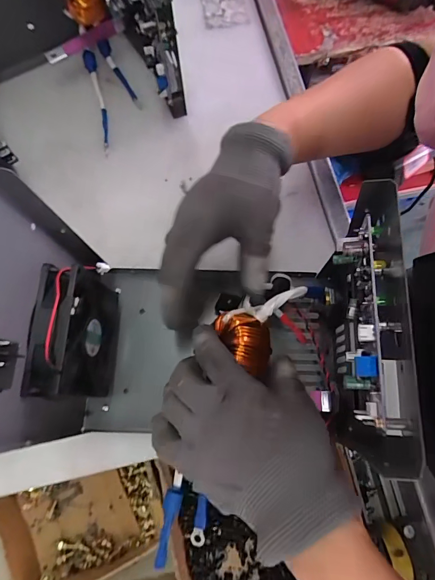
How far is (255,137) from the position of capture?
0.261 metres

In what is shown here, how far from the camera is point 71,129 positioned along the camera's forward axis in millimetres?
432

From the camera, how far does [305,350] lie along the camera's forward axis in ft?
1.146

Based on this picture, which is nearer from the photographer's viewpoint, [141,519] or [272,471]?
[272,471]

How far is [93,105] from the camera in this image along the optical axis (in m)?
0.441

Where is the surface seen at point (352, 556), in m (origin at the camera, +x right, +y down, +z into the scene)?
(0.074, 0.146, 0.199)

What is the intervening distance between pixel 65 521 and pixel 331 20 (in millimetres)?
692

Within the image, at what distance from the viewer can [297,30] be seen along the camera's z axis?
48.5 centimetres

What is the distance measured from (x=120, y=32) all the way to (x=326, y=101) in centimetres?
30.3

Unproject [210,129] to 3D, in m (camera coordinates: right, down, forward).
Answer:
(-0.007, -0.191, 0.440)

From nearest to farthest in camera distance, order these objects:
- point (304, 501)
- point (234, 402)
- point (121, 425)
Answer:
point (304, 501) < point (234, 402) < point (121, 425)

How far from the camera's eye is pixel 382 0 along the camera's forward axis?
1.591 ft

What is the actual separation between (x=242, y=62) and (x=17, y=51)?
27.4 centimetres

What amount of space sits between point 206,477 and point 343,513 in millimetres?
82

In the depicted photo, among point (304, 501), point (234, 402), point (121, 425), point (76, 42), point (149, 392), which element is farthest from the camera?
point (76, 42)

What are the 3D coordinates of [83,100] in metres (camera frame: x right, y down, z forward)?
(-0.157, -0.222, 0.441)

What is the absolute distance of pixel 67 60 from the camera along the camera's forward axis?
1.415ft

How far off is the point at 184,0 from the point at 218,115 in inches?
7.11

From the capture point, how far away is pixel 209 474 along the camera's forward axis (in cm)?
23.0

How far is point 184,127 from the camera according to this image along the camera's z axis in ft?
1.446

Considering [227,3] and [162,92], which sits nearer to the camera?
[162,92]

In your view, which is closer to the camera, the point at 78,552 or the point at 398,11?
the point at 78,552

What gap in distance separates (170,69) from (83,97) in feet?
0.374
